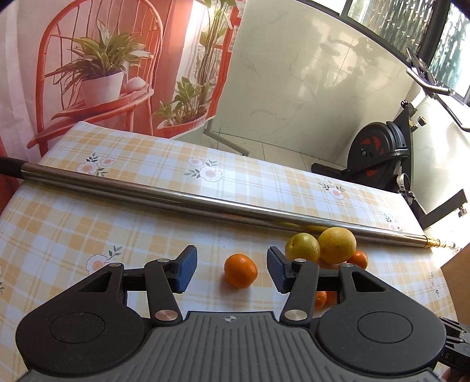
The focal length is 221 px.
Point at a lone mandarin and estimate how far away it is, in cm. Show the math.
Pixel: (240, 271)
Opposite edges: (227, 283), (251, 259)
Apparent span = sqrt((251 - 227)**2 + (283 - 259)**2) = 34 px
True span ~ 3.8 cm
Depth = focal length * true span / apparent span = 221 * 3.8 / 34 = 24.7 cm
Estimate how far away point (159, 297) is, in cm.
7.0
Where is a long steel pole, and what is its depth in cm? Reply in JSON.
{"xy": [176, 199], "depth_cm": 27.8}
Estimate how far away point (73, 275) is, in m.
0.189
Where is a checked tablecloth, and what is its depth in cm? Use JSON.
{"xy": [73, 235], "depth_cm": 22.2}
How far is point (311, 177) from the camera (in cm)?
44.7
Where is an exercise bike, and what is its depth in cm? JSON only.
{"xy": [378, 150], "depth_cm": 102.8}
